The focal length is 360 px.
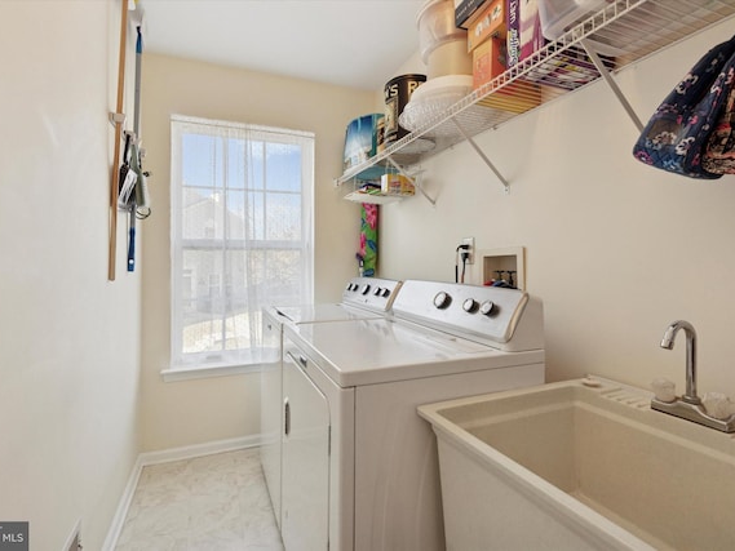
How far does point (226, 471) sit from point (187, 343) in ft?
2.76

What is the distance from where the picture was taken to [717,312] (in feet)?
3.20

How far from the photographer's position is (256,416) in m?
2.54

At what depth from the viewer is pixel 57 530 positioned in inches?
40.3

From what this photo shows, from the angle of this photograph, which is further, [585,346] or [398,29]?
[398,29]

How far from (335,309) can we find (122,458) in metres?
1.33

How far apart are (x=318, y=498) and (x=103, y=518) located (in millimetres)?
1109

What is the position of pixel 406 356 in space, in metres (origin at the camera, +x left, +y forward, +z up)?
(-0.11, 1.07, -0.24)

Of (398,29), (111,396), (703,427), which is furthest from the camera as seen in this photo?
(398,29)

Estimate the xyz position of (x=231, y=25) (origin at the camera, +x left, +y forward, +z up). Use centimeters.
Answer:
(78, 206, 144)

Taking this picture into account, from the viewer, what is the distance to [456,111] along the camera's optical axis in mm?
1387

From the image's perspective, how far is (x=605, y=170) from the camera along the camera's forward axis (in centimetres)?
122

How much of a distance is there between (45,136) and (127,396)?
4.89ft

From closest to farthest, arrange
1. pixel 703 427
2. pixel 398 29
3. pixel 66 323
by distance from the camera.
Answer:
pixel 703 427 < pixel 66 323 < pixel 398 29

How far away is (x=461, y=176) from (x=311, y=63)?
140cm

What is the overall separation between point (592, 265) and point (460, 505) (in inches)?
34.9

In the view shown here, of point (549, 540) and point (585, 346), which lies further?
point (585, 346)

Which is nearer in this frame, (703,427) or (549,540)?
(549,540)

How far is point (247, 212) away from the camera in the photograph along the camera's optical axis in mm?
2488

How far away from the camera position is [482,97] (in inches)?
48.2

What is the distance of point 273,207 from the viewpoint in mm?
2573

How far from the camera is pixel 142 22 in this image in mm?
1912

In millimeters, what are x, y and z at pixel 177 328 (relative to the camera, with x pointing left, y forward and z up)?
(1261, 2354, -350)
